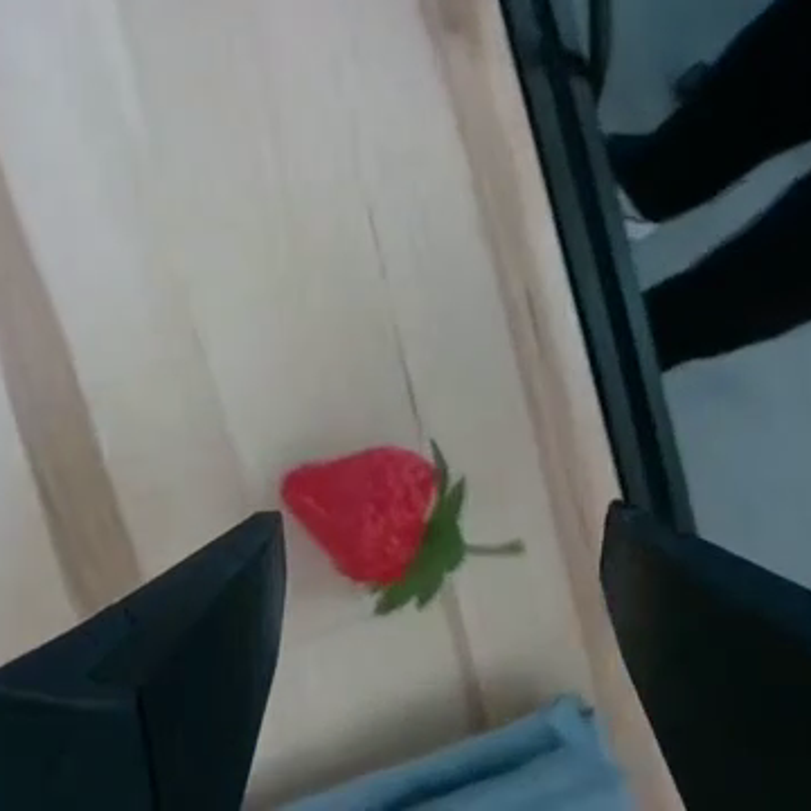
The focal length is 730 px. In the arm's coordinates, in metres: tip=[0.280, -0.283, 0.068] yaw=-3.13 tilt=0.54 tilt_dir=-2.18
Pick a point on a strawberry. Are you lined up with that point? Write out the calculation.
Strawberry: at (377, 503)
Where the gripper would land: (333, 516)
Offset right in the image ≈ 0.009 m
Offset up in the image ≈ 0.003 m
Image right, in the arm's axes = (cos(yaw), sin(yaw)) = (cos(-3.13), sin(-3.13)) = (-1.000, -0.012)
Image up, in the arm's axes = (-sin(yaw), cos(yaw)) = (0.012, -1.000)
Move = offset right × image right + offset up × image up = 0.009 × (-1.000, -0.012) + 0.003 × (0.012, -1.000) = (-0.009, -0.003) m
New position = tip + move = (0.280, -0.283) + (-0.009, -0.003) = (0.271, -0.286) m
Distance to move = √((-0.009)² + (-0.003)²) = 0.009 m
Lined up (within 0.02 m)? 0.009 < 0.02, so yes
